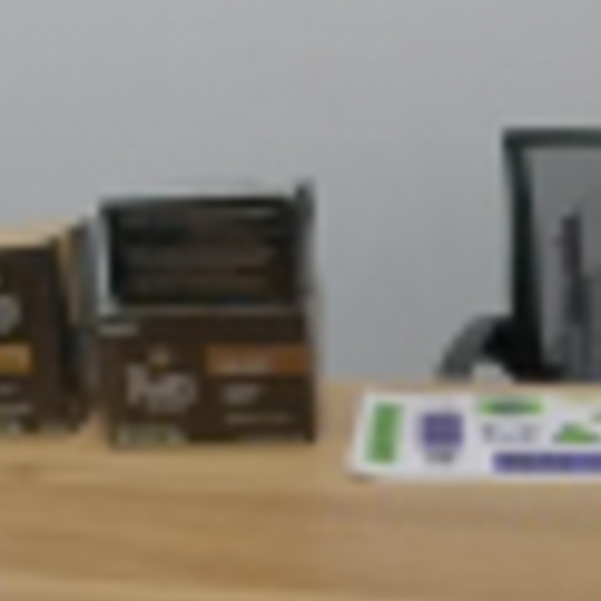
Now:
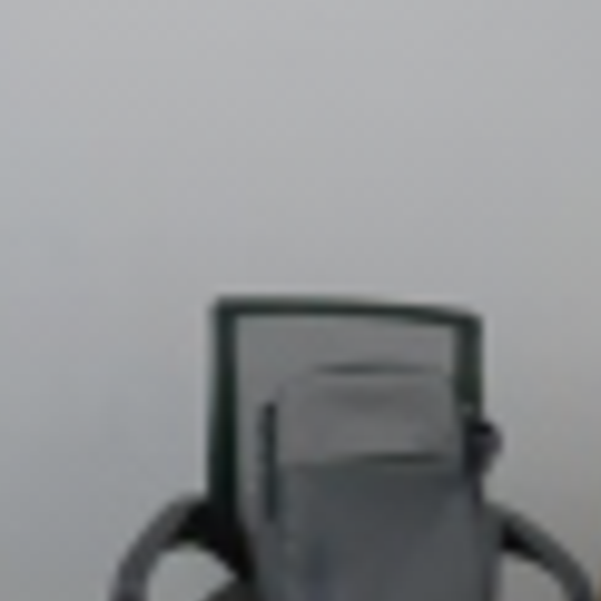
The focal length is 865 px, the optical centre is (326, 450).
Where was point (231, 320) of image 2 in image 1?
[520, 150]
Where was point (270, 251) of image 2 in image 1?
[547, 94]
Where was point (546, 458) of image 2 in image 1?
out of view
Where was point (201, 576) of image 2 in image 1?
hidden
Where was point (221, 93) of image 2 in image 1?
out of view
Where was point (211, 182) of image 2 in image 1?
[484, 28]
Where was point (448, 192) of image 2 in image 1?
out of view
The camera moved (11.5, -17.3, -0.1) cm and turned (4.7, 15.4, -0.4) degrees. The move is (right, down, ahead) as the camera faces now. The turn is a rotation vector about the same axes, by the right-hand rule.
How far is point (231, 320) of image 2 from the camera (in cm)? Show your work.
Match in image 1: (520, 150)
Lens distortion: too large to triangulate
Depth ≈ 135.4 cm
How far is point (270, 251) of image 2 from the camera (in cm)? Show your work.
Match in image 1: (547, 94)
Lens distortion: too large to triangulate
Depth ≈ 170.0 cm
